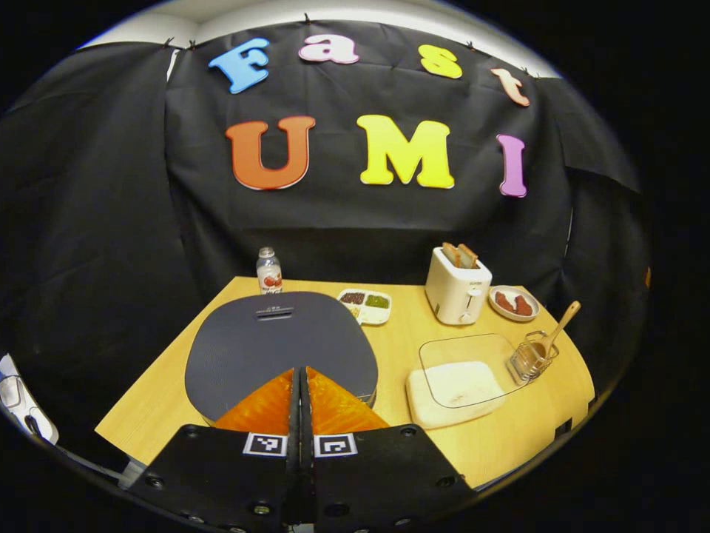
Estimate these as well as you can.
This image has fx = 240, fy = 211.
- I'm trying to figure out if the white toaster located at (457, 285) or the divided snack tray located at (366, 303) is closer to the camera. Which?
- The white toaster, by the look of it.
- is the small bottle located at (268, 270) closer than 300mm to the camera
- nope
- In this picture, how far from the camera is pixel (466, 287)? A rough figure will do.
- I'd say 53cm.
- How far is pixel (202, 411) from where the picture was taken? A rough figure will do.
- Approximately 11cm.
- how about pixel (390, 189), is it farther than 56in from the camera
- nope
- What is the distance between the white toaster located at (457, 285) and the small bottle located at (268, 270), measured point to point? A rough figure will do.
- ~47cm
